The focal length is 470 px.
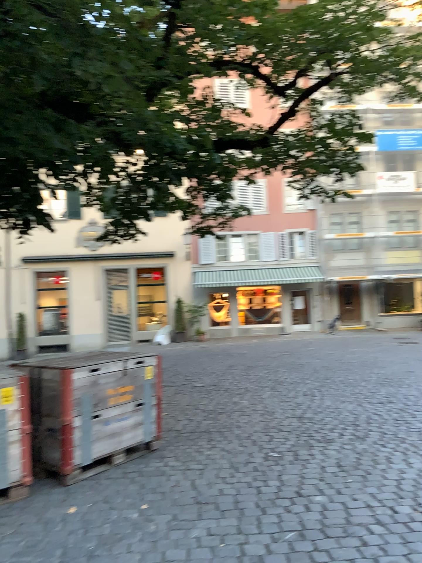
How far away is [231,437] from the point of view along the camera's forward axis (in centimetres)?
482

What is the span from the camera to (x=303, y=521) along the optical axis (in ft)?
10.0

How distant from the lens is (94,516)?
3.19 metres

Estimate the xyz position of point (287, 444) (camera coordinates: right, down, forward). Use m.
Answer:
(0.76, 1.64, 4.57)

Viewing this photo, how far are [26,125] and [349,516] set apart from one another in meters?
3.90

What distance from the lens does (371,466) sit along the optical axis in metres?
3.96

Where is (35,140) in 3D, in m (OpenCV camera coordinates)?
(-1.60, -1.23, 4.28)

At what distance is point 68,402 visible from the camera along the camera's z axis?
12.9ft

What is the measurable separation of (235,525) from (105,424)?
1612 millimetres

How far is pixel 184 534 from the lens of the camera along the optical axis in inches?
115

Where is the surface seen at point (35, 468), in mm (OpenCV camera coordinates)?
(-1501, 1656, 4031)

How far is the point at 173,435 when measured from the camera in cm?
494

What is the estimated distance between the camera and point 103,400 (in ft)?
13.6

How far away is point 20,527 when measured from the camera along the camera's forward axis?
3068 mm
